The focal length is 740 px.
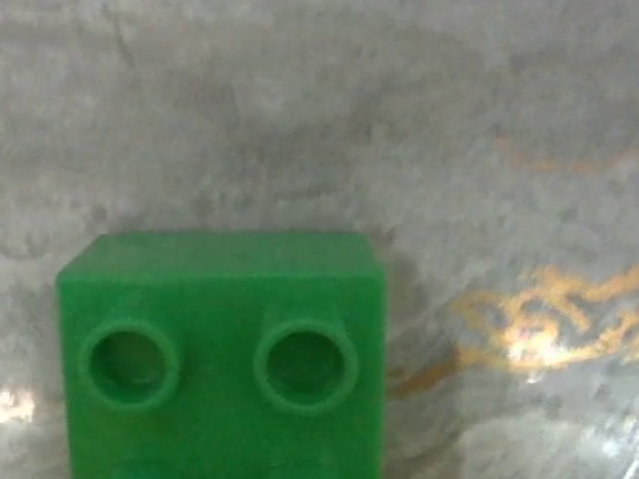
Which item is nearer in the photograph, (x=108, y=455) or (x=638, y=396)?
(x=108, y=455)

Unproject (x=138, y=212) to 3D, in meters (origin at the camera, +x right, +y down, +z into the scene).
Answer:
(-0.022, -0.003, 0.087)

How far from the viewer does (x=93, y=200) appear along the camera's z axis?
8.6 cm

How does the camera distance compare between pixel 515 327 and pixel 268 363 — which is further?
pixel 515 327

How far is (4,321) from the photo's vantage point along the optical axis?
8.9cm

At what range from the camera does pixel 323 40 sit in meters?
0.084

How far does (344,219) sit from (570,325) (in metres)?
0.030

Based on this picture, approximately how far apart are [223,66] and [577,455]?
64 millimetres

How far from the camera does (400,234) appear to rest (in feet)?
0.290

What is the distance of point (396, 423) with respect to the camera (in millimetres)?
93

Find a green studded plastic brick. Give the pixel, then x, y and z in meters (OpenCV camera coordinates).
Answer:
[221,379], at (-0.010, 0.014, 0.071)

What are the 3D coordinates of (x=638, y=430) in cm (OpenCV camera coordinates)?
(3.9, 2.3, 9.4)

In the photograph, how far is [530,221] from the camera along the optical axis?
89 mm

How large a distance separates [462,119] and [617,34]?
0.018 metres

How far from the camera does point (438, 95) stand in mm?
85

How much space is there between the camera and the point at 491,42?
0.084 meters

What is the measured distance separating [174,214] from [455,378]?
40 millimetres
